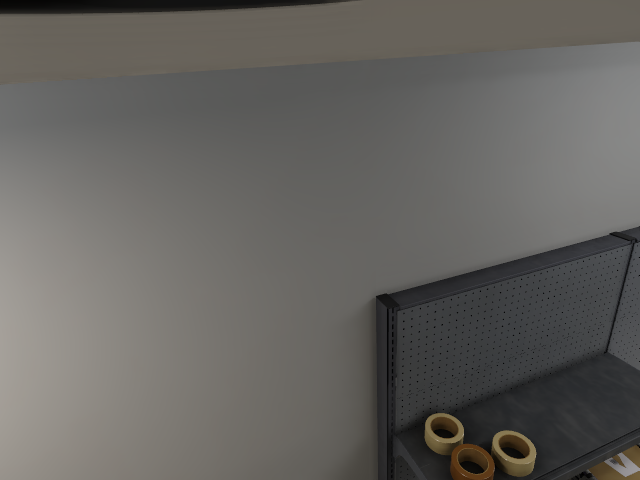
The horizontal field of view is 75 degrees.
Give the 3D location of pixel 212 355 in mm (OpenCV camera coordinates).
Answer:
(-263, 283, 1012)

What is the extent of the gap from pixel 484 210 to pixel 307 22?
48.89 inches

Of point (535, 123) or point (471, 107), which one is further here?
point (535, 123)

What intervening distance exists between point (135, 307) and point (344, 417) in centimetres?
71.1

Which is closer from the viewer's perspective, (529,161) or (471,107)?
(471,107)

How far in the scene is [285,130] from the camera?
886 millimetres

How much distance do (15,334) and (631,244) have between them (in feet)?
5.701

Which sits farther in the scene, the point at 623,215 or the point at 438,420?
the point at 623,215

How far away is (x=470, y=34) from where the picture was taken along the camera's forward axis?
5.4 cm

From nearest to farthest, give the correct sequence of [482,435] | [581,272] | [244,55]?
[244,55]
[482,435]
[581,272]

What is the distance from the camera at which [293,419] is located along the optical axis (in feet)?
3.877

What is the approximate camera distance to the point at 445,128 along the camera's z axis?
40.61 inches

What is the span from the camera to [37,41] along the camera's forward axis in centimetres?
2.5

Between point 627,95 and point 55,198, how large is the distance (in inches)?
59.63

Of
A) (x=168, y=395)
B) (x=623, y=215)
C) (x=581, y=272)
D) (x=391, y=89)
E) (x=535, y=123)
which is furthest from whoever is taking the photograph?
(x=623, y=215)

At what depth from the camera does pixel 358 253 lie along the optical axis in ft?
3.496

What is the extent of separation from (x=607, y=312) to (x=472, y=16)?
175.3 cm

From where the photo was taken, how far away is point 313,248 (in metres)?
1.012

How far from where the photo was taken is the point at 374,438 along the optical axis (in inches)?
52.72

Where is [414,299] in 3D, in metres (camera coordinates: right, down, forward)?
(0.254, 0.160, 1.111)

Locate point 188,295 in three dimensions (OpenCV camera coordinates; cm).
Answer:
(-29.7, 12.6, 93.5)

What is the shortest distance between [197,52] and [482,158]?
1.163 meters

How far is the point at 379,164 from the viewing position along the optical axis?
998mm
